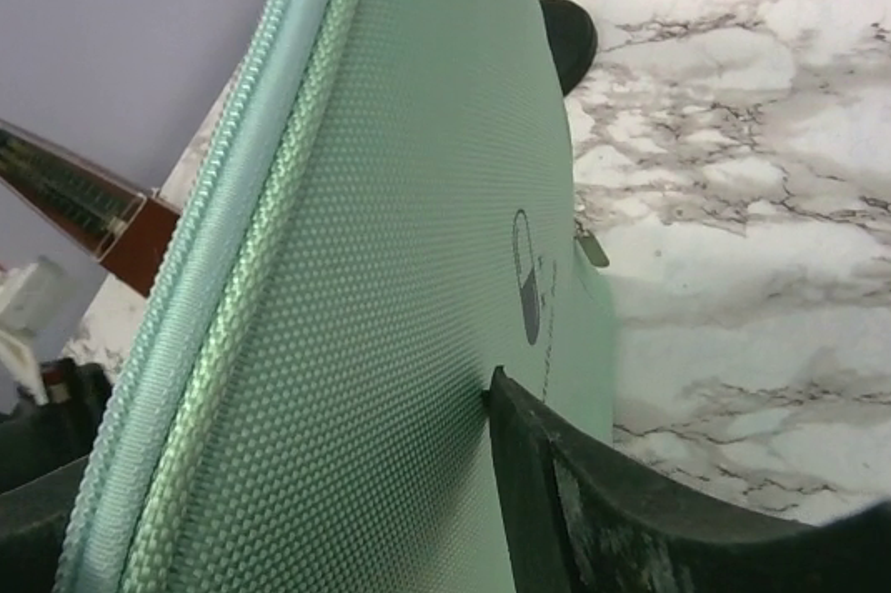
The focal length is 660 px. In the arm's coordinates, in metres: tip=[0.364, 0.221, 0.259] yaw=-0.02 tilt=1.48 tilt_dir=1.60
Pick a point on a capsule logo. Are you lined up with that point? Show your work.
Capsule logo: at (522, 227)
Going straight down, the gripper lands at: (632, 579)
Error right in the image: about 0.038 m (measured parallel to the ground, though from here the point appears left of the landing spot)
Error up in the image: about 0.044 m
Image right, in the arm's axes = (cos(yaw), sin(yaw)) = (cos(-0.02), sin(-0.02)) = (1.000, -0.020)
Image up, in the arm's axes = (-sin(yaw), cos(yaw)) = (0.020, 1.000)
Move = error right * image right + error up * image up = 0.038 * (1.000, -0.020) + 0.044 * (0.020, 1.000) = (0.039, 0.043) m
Goal = tip + move = (0.364, 0.221) + (0.039, 0.043) = (0.403, 0.264) m
Distance to move = sqrt(0.039^2 + 0.043^2) = 0.058 m
Lined up (within 0.02 m)? 0.058 >= 0.02, so no
